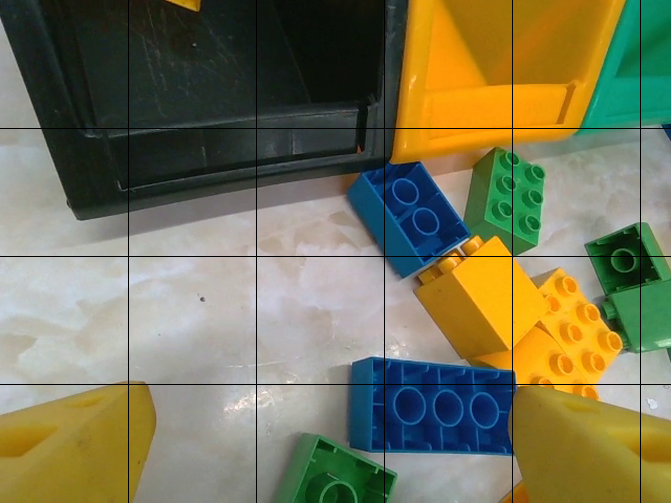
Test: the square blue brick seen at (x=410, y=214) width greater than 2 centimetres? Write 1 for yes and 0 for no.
1
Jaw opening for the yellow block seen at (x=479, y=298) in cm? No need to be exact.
4 centimetres
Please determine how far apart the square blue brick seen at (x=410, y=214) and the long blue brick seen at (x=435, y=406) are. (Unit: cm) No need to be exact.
8 centimetres
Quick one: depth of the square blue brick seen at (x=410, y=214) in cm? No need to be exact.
18 centimetres
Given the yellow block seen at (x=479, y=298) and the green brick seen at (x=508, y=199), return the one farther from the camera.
The green brick
